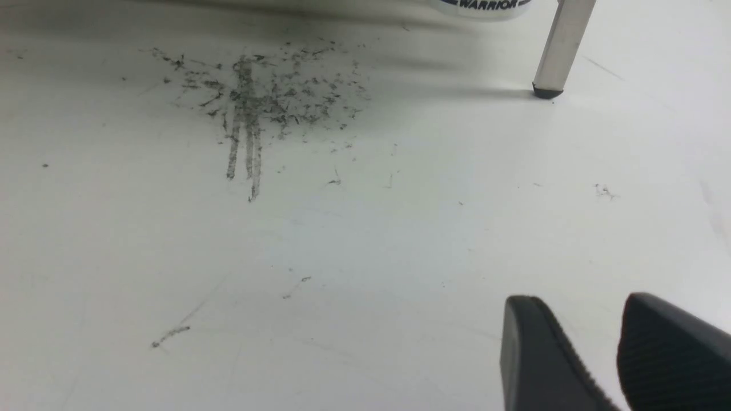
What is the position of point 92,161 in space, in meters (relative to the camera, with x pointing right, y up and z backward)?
(-0.164, 0.031, -0.300)

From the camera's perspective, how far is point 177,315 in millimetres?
236

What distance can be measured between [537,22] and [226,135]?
31.8cm

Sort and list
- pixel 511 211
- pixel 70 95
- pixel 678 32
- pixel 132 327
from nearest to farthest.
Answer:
1. pixel 132 327
2. pixel 511 211
3. pixel 70 95
4. pixel 678 32

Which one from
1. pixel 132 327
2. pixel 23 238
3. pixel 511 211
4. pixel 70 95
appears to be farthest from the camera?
pixel 70 95

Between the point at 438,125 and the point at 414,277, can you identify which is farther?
the point at 438,125

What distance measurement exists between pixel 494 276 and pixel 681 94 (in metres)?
0.27

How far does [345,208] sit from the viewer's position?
0.960 feet

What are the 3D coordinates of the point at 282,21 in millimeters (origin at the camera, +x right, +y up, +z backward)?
(-80, 165, -443)

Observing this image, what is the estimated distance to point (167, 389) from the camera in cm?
21.2

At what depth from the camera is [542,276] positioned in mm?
271

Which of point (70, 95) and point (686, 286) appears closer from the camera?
point (686, 286)

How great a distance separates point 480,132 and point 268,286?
0.18 metres

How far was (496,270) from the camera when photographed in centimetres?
27.1

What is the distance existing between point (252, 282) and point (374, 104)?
0.557 ft

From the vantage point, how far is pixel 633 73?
1.407 ft

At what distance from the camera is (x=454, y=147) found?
1.114 feet

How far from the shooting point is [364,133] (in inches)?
13.43

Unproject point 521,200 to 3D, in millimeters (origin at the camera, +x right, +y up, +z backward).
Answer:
(87, 9, -310)

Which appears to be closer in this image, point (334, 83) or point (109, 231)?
point (109, 231)

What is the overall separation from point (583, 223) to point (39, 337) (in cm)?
28.0

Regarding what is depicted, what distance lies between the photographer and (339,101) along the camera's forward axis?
14.34 inches

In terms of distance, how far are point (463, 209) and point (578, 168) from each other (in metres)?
0.09
